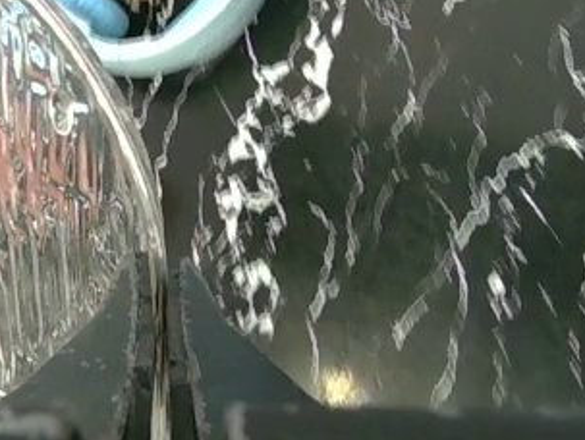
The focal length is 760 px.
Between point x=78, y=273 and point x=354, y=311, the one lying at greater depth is point x=354, y=311.
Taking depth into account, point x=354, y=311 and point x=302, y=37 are 174 mm apart.
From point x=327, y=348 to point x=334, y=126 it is 130 mm.
